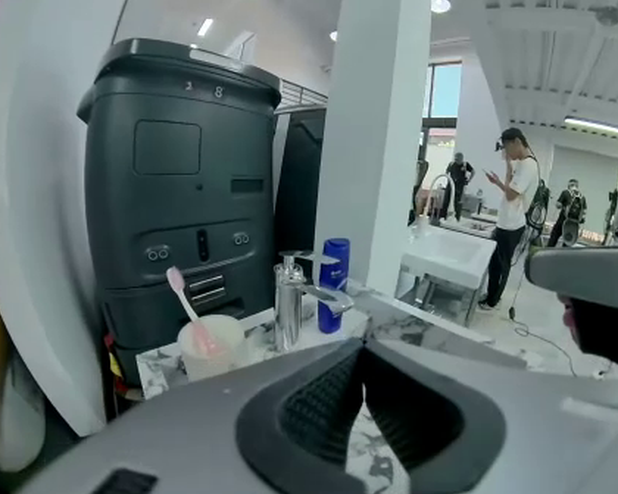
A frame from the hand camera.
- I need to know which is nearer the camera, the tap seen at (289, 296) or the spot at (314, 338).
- The tap seen at (289, 296)
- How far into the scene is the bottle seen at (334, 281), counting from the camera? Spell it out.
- Thirty-seven centimetres
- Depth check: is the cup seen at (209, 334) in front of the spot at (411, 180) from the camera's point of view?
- Yes
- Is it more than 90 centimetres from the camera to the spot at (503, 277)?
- Yes
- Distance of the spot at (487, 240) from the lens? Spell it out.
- One hundred three centimetres
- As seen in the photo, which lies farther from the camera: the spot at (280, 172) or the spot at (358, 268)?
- The spot at (280, 172)
